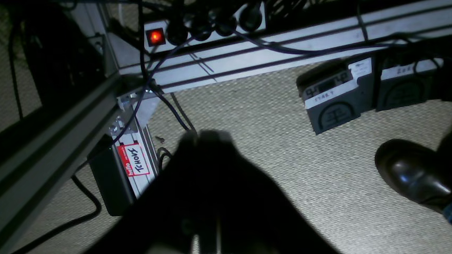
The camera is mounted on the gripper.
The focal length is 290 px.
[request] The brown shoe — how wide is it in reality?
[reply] 4.3 inches
